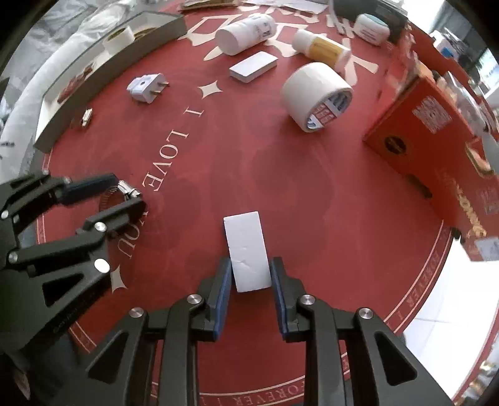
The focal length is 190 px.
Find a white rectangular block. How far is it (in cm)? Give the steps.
Location: (243, 229)
Edge pixels: (240, 214), (255, 290)
Apparent size = √((255 − 240)² + (290 − 214)²) = 77 px
Actual size ≈ 4.9 cm
Distance from the camera = focal length × actual size ÷ apparent size = 190 × 4.9 ÷ 77 = 12.1 cm
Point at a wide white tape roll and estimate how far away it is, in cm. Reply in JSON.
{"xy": [316, 95], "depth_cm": 10.0}
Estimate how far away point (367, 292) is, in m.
0.123
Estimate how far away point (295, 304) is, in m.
0.074
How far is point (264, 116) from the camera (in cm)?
14.8
